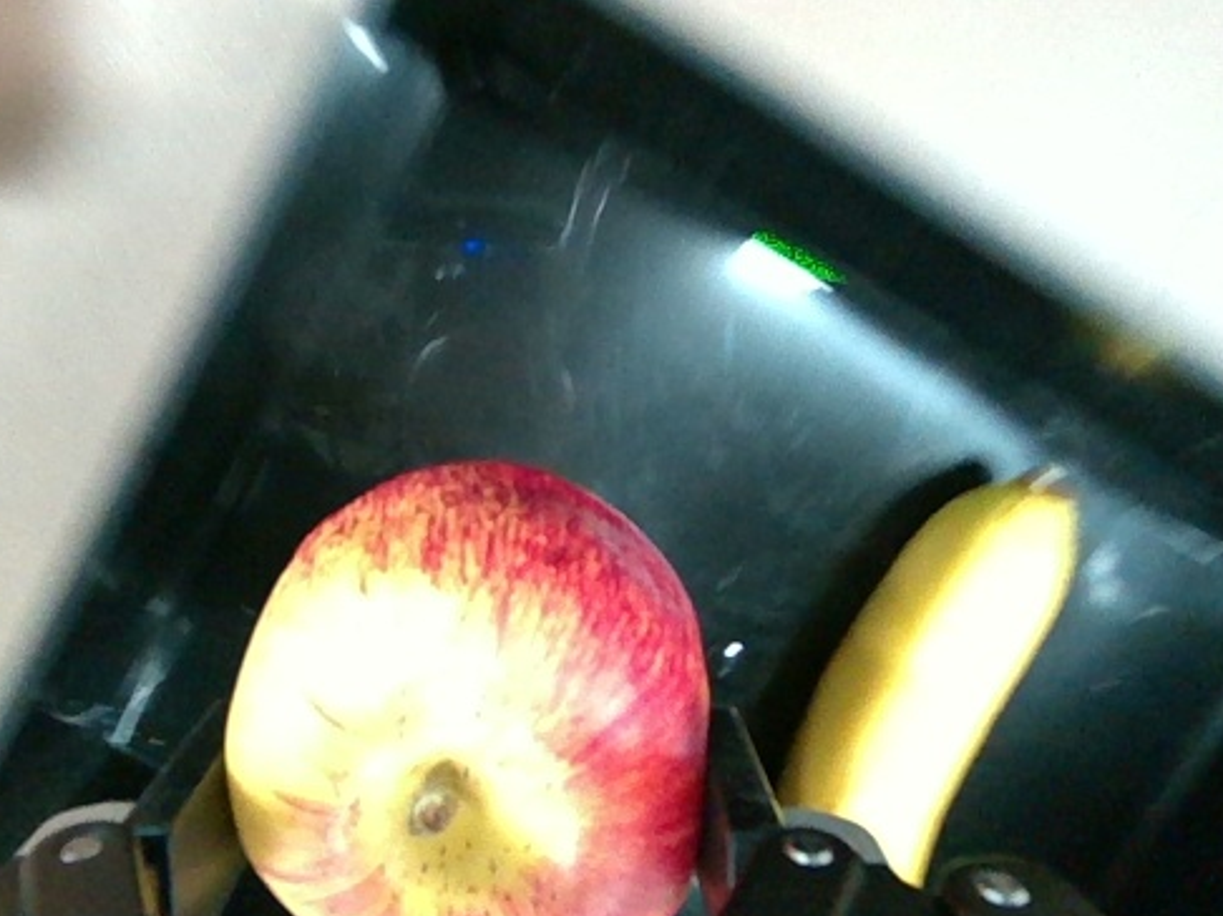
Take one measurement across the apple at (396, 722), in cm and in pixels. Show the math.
Physical span ≈ 6.4 cm
Endpoints: (231, 711), (702, 745)
Apparent span = √((702 - 231)² + (745 - 711)²) = 472 px
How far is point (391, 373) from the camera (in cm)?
26.5
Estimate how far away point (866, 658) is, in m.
0.26
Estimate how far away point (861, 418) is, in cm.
27.4
